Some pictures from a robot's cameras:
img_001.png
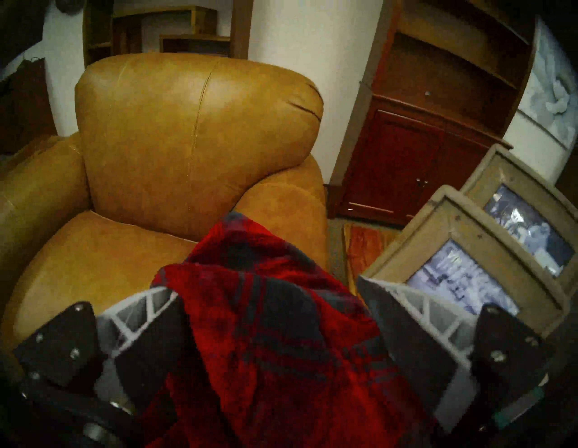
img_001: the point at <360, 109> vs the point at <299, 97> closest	point at <299, 97>
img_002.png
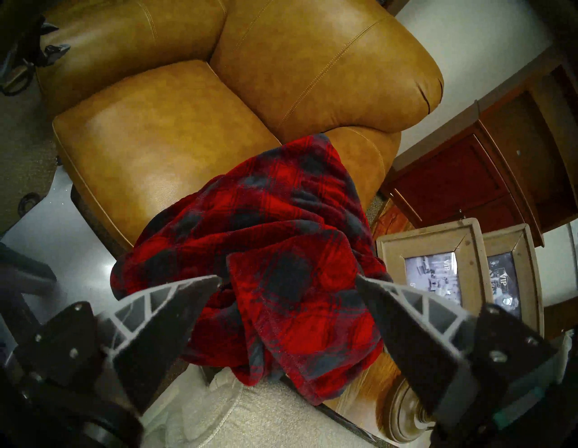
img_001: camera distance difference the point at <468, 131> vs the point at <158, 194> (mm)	434
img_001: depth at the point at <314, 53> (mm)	1231
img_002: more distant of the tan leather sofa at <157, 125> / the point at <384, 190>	point at <384, 190>
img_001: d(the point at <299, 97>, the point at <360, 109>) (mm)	837
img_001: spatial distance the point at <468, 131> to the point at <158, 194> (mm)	1450
